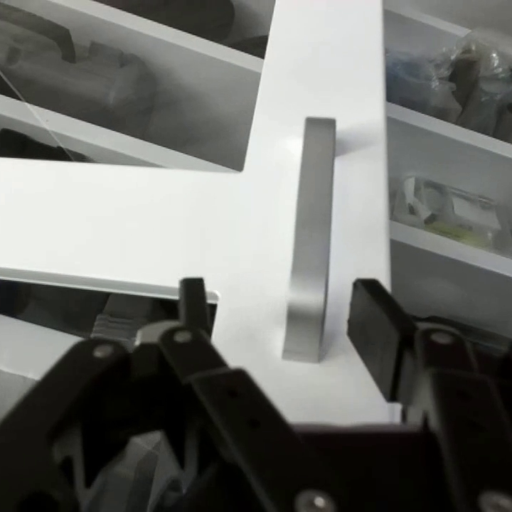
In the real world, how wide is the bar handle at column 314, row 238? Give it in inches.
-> 0.5 in
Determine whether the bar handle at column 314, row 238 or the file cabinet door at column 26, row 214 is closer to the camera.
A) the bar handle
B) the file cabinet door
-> A)
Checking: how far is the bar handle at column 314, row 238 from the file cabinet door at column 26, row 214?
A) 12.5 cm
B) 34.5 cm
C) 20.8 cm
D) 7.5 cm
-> A)
